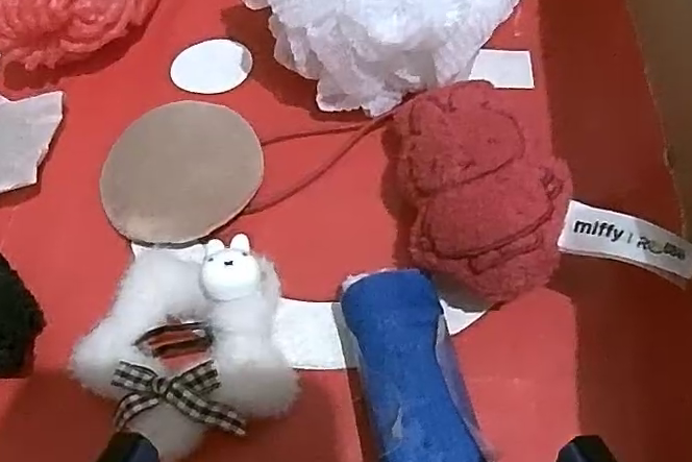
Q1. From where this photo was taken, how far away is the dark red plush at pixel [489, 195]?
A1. 0.156 metres

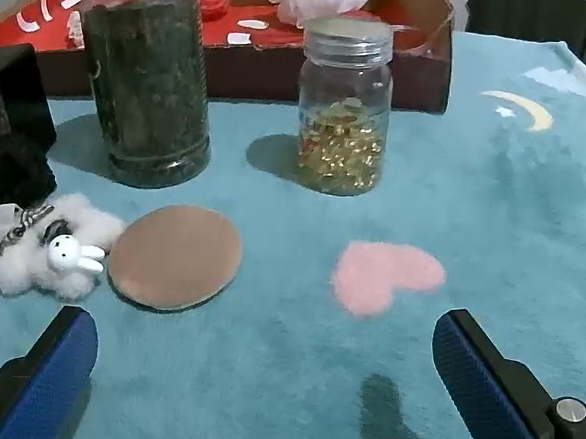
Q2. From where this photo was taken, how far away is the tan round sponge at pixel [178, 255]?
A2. 0.174 metres

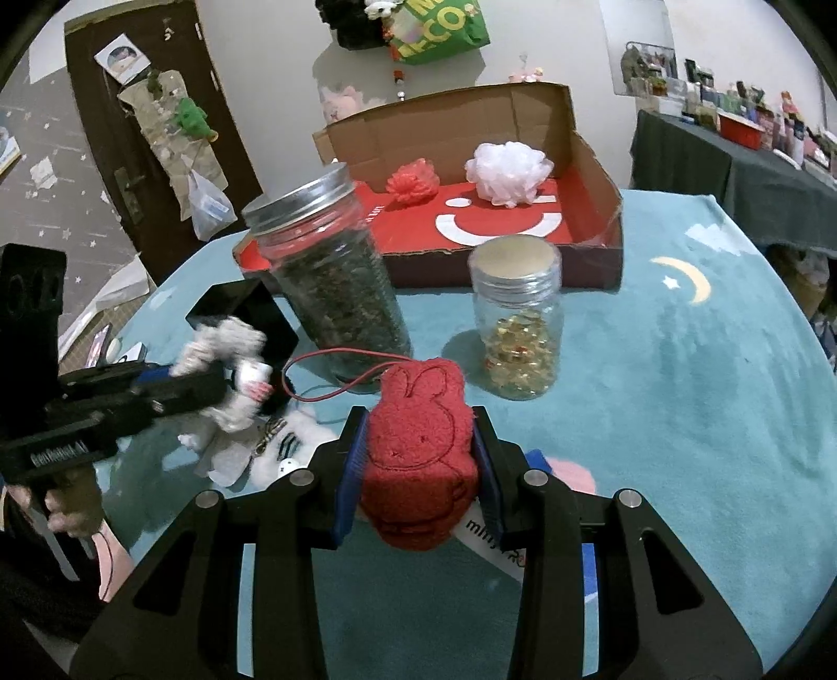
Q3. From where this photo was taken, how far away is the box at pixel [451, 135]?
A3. 0.382 metres

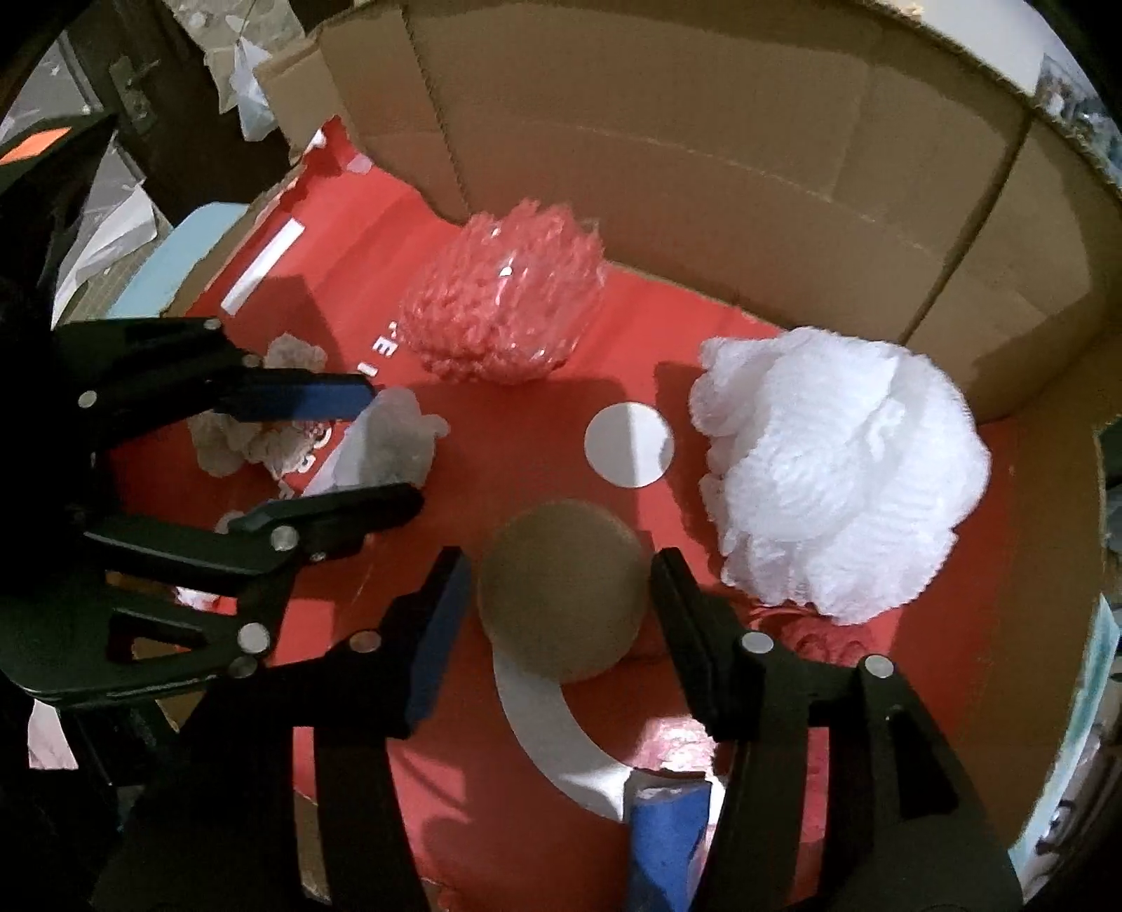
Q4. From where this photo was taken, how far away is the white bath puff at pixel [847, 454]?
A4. 0.082 metres

